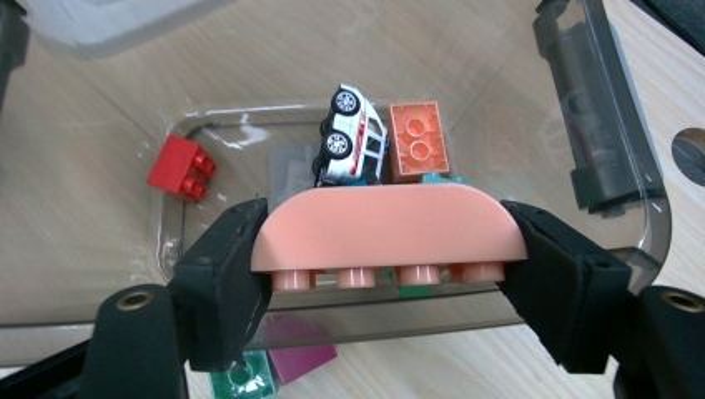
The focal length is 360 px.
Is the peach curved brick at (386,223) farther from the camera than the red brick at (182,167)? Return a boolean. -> false
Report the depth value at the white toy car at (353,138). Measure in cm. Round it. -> 21
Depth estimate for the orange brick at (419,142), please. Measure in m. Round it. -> 0.23
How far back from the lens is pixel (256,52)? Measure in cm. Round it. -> 27
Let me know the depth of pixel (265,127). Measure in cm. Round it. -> 25
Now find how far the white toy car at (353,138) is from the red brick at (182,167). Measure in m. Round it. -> 0.10
